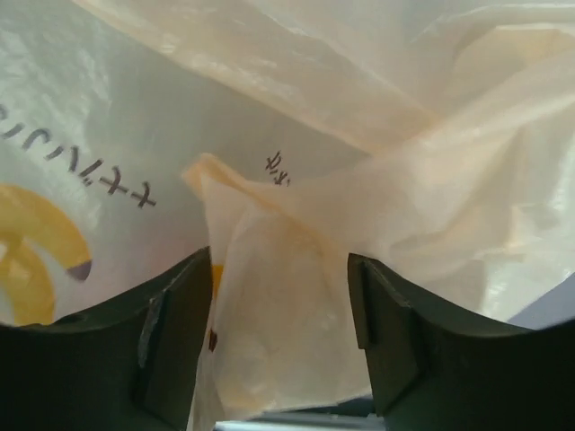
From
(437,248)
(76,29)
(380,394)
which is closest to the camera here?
(380,394)

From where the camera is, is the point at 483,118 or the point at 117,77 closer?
the point at 117,77

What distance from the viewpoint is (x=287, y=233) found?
0.161 metres

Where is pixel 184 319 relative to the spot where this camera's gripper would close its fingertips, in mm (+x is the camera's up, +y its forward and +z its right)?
(-14, -41, -29)

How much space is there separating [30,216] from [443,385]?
0.506 feet

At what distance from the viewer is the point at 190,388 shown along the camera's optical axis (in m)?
0.118

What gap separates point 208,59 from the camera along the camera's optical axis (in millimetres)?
156

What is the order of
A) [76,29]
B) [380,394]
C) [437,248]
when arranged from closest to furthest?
[380,394]
[76,29]
[437,248]

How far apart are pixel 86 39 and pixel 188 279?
108 millimetres

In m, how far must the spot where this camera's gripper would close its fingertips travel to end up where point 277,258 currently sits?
0.008

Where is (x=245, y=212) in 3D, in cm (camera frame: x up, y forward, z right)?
(0.1, 15.6, -1.9)

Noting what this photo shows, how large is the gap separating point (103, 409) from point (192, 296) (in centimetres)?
5.0

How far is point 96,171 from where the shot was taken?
0.144 metres

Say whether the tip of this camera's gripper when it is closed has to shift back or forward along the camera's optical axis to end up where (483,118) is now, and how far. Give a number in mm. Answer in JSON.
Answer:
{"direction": "forward", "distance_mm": 32}

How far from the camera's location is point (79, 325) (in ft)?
0.214

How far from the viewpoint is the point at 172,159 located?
0.508 feet

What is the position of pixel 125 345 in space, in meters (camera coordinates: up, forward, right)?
(-0.026, 0.070, -0.033)

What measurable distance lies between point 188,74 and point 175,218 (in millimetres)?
63

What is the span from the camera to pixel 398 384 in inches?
3.53

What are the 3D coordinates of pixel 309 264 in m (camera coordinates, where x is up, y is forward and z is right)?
(-0.022, 0.160, 0.009)

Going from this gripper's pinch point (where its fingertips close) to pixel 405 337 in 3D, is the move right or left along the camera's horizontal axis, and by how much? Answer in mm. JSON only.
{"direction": "right", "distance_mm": 31}

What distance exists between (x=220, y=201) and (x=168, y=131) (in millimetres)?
39

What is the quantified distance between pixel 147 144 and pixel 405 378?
13.2 centimetres

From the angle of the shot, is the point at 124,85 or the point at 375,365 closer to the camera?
the point at 375,365

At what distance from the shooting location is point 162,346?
0.296 ft

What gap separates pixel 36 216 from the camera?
0.457ft

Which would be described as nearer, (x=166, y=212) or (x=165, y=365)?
(x=165, y=365)
